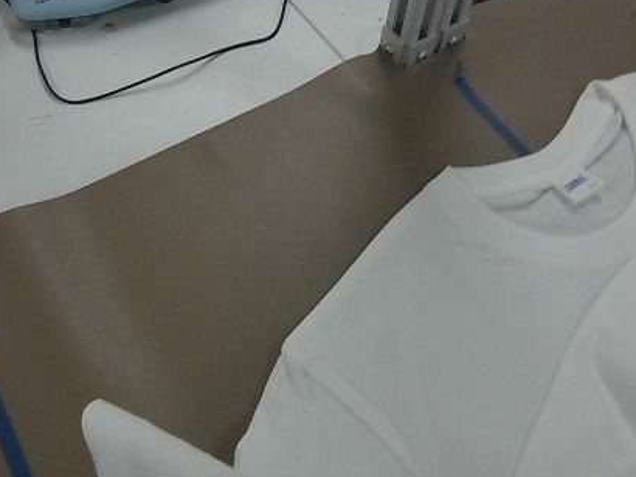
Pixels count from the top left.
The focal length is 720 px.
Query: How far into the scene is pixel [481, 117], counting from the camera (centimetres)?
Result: About 58.7 cm
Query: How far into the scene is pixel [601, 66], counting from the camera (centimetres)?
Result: About 63.4 cm
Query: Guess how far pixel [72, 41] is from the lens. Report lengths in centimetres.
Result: About 72.8 cm
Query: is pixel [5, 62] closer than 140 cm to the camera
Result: Yes
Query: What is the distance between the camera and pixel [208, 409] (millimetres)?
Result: About 436 mm
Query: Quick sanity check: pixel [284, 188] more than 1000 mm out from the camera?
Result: No
